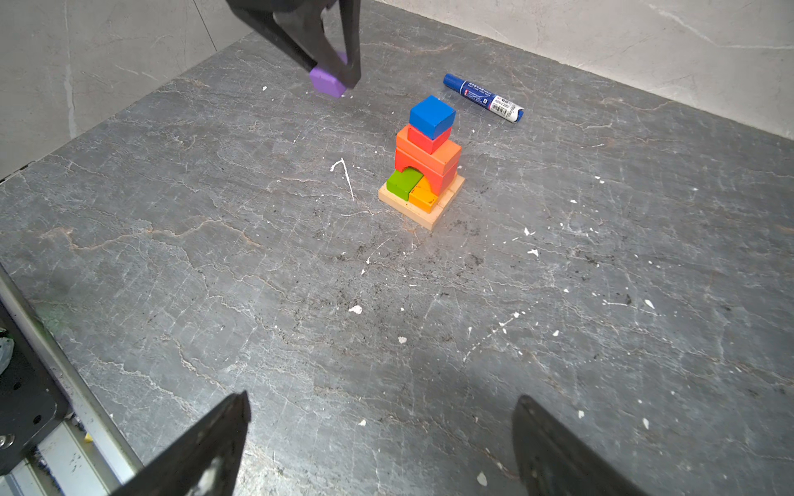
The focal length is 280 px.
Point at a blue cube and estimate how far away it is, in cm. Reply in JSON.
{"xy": [431, 114], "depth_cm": 24.9}
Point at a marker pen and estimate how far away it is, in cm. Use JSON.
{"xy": [503, 107], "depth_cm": 38.9}
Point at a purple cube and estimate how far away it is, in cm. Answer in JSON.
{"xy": [326, 83], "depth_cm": 23.0}
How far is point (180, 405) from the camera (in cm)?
23.9
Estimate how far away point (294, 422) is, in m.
0.231
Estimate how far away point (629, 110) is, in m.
0.405
